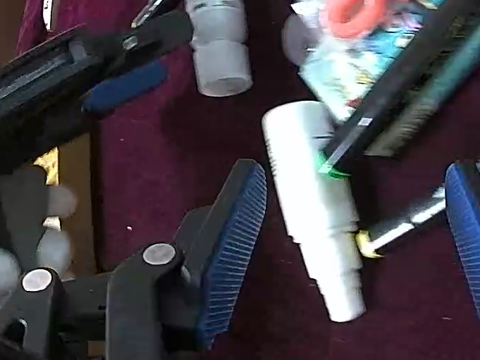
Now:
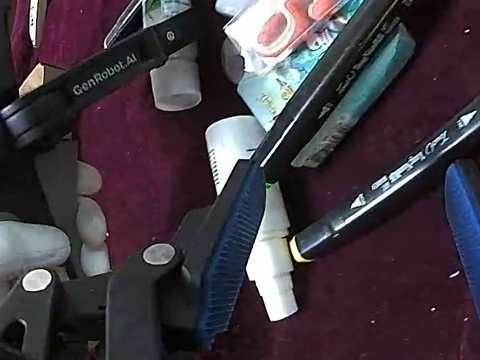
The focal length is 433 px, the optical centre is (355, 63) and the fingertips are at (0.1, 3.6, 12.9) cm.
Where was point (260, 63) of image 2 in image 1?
[330, 45]
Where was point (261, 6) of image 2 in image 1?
out of view
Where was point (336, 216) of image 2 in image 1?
[416, 208]
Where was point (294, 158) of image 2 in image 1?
[368, 147]
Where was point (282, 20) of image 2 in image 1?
[360, 0]
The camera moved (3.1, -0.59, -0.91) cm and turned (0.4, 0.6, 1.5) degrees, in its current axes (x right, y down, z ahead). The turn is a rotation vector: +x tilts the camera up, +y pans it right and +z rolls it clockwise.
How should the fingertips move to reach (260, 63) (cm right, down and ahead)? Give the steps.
In image 1: (330, 45)
Lens distortion: small
With the camera's turn undone = (330, 45) rotated by (-0.4, -0.6, -1.5) degrees = (325, 49)
Disparity in x = 325 - 260 = 65 px
Pixels from centre = 325 - 355 = -30 px
Depth = (focal length * move right - pixels from centre * move ahead) / disparity = (433 * 3.1 - (-30) * (-0.91)) / 65 = (1342.3 - 27.3) / 65 = 1315 / 65 = 20.2 cm
Right of the camera = (x - centre x) * depth / focal length = (260 - 355) * 20.2 / 433 = -4.4 cm
Down from the camera = (y - centre y) * depth / focal length = (63 - 63) * 20.2 / 433 = 0.0 cm
From the fingertips = (right, down, depth) - fingertips = (-4.4, 0.0, 20.2) - (0.1, 3.6, 12.9) = (-4.5, -3.6, 7.3) cm
If I closed now, would that point be between the fingertips? no
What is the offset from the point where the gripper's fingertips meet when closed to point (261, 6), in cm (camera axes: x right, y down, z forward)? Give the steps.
In image 1: out of view, so can't triangulate
Depth by eye: about 18.4 cm
Right of the camera = (x - centre x) * depth / focal length = (261 - 355) * 18.4 / 433 = -4.0 cm
Down from the camera = (y - centre y) * depth / focal length = (6 - 63) * 18.4 / 433 = -2.4 cm
From the fingertips = (right, down, depth) - fingertips = (-4.0, -2.4, 18.4) - (0.1, 3.6, 12.9) = (-4.1, -6.0, 5.5) cm
If I closed now, would that point be between the fingertips? no
